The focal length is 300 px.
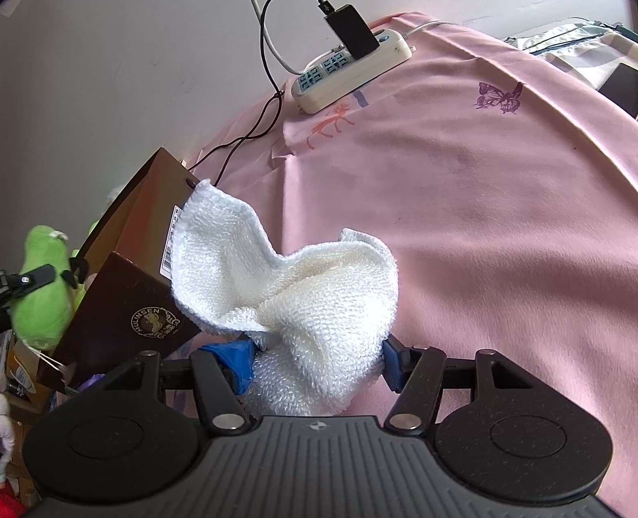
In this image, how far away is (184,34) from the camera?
409 mm

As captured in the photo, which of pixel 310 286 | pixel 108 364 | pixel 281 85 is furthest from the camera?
pixel 281 85

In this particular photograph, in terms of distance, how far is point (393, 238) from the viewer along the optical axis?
0.636ft

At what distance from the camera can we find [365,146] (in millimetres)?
265

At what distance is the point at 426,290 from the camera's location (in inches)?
6.38

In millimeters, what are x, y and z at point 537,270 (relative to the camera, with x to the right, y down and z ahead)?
(112, 6, 126)

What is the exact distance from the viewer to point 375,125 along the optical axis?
0.897 ft

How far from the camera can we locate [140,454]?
0.040m

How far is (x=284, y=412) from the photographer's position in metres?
0.109

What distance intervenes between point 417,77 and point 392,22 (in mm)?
277

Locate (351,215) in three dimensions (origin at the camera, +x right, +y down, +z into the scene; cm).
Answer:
(2.5, -3.3, 22.8)

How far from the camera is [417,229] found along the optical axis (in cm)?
18.7

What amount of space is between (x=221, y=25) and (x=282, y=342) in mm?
582

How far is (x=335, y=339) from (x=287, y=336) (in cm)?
1.9

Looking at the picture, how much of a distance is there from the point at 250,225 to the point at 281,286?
0.102 ft

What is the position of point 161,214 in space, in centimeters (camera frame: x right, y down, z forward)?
(-14.6, -4.1, 25.1)

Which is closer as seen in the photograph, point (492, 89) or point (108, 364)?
point (492, 89)

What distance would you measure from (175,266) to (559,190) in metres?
0.218

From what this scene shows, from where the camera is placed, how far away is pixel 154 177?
27.2cm

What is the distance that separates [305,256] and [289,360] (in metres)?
0.046

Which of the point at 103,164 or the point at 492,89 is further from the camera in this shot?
the point at 103,164

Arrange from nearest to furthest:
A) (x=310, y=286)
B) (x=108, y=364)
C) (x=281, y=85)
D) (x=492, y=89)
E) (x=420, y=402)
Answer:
(x=420, y=402)
(x=310, y=286)
(x=492, y=89)
(x=108, y=364)
(x=281, y=85)

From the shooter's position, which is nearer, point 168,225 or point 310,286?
point 310,286
